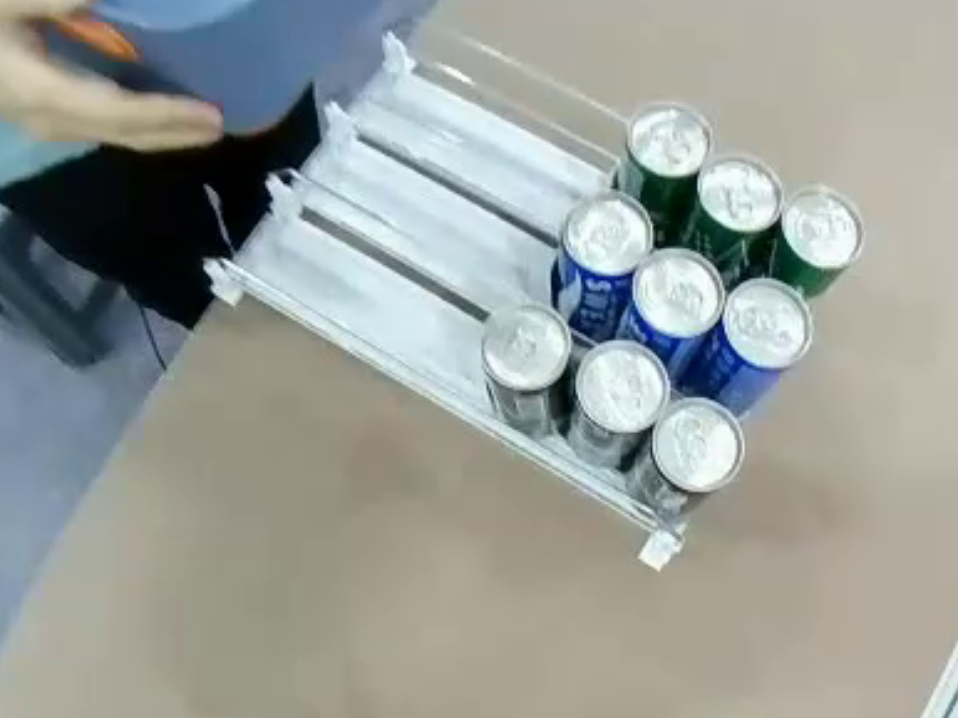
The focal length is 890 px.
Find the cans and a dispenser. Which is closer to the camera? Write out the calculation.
Cans: at (673, 324), depth ≈ 47.5 cm
Dispenser: at (413, 147), depth ≈ 65.1 cm
Comparison: 47.5 < 65.1
Closer: cans
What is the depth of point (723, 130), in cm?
65.0
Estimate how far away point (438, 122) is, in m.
0.655
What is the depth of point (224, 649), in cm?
59.8
